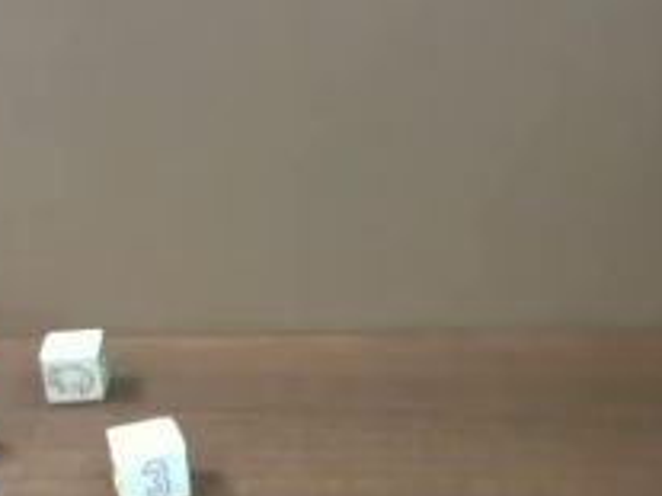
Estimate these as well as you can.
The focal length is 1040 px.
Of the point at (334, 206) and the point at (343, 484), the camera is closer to the point at (343, 484).
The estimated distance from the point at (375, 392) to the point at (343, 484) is 9 cm.
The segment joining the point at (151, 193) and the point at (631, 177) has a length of 28 cm.
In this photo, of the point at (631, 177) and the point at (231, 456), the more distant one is the point at (631, 177).
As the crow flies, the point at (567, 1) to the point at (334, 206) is 17 cm.
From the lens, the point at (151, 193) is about 62 cm away.
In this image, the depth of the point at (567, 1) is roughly 57 cm.
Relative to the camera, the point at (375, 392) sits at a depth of 56 cm.
